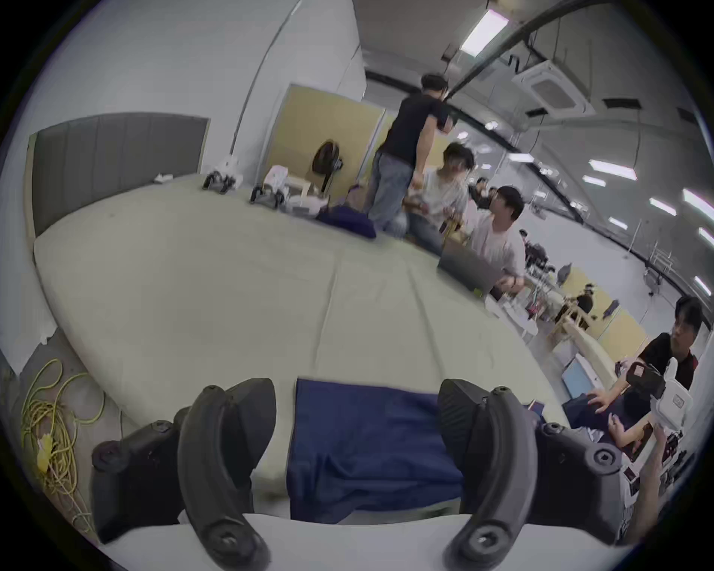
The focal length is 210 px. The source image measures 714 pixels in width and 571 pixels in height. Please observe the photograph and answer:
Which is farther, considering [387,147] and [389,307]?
[387,147]

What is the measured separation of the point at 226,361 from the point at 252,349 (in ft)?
0.164

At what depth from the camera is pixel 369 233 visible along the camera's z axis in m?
0.986

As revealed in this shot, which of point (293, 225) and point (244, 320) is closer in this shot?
point (244, 320)

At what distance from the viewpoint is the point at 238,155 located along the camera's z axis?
4.774 feet

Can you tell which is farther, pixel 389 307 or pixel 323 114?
pixel 323 114

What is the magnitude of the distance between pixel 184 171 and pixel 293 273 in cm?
117.9

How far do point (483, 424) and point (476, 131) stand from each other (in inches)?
328.91

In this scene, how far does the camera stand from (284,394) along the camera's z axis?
10.56 inches

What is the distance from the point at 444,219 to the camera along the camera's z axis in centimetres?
152.0

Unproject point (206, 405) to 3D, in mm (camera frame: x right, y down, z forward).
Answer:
(-59, 47, 61)

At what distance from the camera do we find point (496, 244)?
1315mm

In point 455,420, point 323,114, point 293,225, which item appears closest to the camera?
point 455,420

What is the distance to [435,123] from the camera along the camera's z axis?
3.330ft

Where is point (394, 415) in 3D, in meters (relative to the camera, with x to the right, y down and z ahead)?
(0.060, 0.209, 0.299)

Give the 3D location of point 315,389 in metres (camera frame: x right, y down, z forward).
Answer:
(-0.062, 0.156, 0.290)

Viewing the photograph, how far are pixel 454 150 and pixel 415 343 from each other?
1487mm

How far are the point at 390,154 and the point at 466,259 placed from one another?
31.74 inches

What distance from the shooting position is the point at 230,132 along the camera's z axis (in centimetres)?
119.3

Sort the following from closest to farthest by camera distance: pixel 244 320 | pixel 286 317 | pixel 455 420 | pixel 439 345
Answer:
pixel 455 420 < pixel 244 320 < pixel 286 317 < pixel 439 345

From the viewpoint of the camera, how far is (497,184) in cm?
604.4

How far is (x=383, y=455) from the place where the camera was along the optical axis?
0.238 metres

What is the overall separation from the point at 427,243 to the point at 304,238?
3.661 ft
